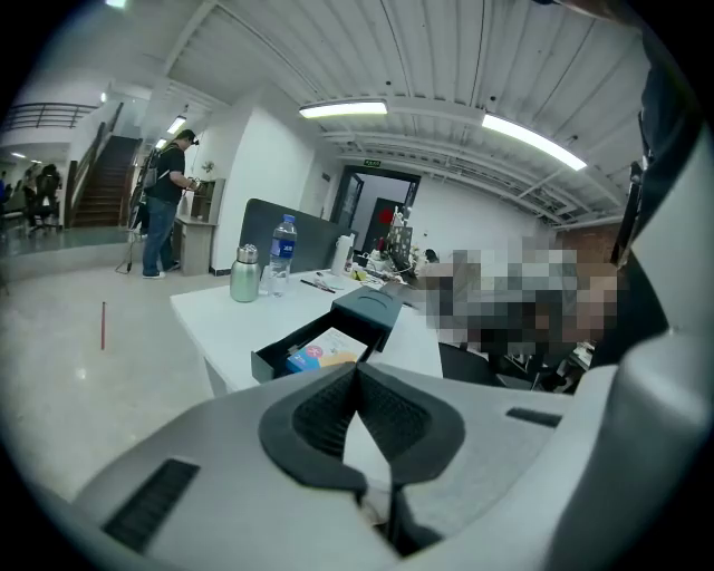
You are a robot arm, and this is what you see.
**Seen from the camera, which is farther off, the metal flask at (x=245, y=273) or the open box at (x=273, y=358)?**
The metal flask

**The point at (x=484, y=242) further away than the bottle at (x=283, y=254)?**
Yes

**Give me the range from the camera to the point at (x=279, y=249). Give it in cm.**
40.4 cm

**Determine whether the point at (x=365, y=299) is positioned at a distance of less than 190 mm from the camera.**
No

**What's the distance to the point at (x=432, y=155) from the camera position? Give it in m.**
2.502 m

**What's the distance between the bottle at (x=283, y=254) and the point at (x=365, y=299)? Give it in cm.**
24.8 cm

